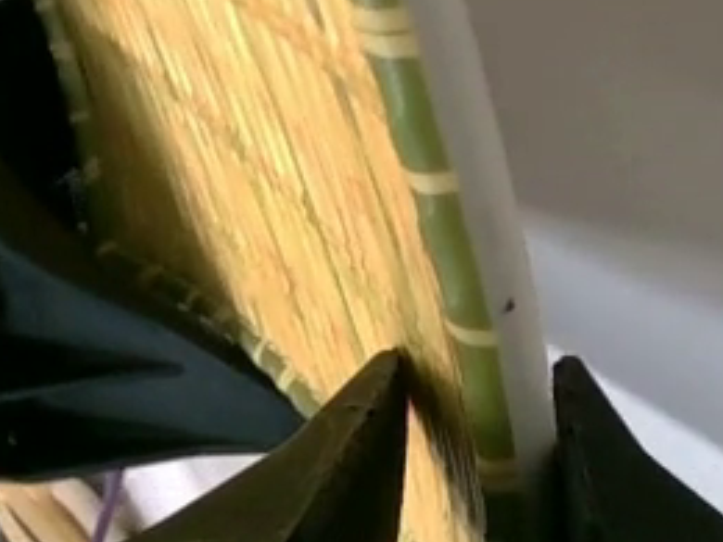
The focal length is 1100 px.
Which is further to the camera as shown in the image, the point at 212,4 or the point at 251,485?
the point at 212,4

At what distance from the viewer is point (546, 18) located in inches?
8.18

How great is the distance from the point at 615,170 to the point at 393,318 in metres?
0.081

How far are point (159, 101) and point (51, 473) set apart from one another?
0.340ft

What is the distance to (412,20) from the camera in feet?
0.320

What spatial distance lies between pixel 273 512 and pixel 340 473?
0.037 feet

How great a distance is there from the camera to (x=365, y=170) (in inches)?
5.34

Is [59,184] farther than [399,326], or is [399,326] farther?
[59,184]

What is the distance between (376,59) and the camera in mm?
101

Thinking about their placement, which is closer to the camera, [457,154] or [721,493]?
[457,154]

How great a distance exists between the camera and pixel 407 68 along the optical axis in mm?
99

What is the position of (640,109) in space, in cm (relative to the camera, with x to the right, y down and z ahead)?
(5.2, -3.0, 19.6)

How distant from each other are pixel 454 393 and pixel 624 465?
2.5cm

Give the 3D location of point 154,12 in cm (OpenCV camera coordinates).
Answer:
(-3.6, -4.5, 19.7)

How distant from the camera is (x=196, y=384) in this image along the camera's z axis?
25.0 centimetres

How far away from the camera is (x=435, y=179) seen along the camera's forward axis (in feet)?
0.341

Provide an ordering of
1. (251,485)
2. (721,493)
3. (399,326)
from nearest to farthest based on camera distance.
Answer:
(251,485), (399,326), (721,493)

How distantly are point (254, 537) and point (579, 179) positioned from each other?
0.486 ft

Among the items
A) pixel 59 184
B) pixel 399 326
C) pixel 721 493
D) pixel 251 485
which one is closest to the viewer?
pixel 251 485

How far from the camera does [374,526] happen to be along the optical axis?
122mm

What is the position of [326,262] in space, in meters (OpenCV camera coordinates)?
(-0.005, -0.001, 0.175)

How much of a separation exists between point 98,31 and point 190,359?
73 mm

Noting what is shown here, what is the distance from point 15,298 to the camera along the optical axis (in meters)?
0.258
